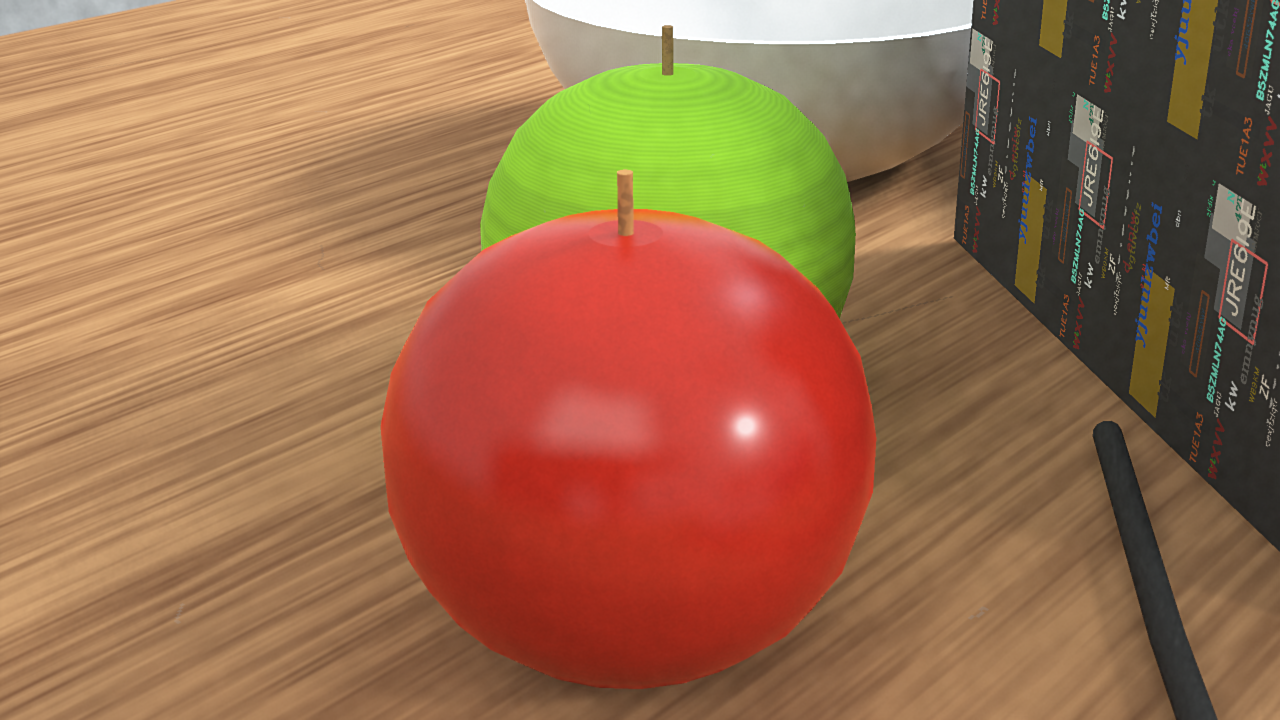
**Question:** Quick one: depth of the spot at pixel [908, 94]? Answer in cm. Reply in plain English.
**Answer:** As far as I can tell, the spot at pixel [908, 94] is 45 cm from the camera.

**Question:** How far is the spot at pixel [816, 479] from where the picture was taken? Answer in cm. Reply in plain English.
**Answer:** The depth at the spot at pixel [816, 479] is 24 cm.

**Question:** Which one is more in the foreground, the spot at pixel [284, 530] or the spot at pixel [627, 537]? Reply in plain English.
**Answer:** Between the spot at pixel [284, 530] and the spot at pixel [627, 537], the one closer to the camera is the spot at pixel [627, 537].

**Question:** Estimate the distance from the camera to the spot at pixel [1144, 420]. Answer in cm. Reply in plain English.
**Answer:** The distance from the camera to the spot at pixel [1144, 420] is 35 cm.

